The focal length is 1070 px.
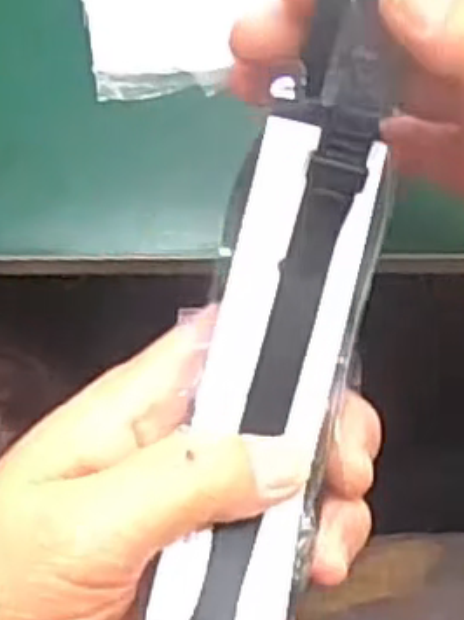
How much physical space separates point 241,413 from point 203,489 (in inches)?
1.27

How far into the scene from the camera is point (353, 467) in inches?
11.46

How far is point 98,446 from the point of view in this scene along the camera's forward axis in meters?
0.281

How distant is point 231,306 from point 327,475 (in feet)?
0.169

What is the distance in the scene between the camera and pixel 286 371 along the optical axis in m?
0.286

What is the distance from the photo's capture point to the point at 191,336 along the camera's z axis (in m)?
0.293

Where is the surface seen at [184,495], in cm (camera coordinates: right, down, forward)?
(-1.1, 4.3, 25.9)

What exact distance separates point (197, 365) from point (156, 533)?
0.158 feet

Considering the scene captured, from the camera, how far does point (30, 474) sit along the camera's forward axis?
27.2 cm

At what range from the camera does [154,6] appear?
0.401 meters

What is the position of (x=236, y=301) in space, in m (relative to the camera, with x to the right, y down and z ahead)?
(0.001, -0.002, 0.287)

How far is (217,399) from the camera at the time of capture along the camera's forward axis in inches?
11.30

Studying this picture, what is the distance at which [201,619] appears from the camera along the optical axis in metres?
0.264

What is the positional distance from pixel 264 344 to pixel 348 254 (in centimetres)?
3.3

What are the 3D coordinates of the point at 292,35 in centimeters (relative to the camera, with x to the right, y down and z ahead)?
(1.6, -7.3, 28.2)

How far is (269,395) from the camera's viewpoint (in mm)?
287
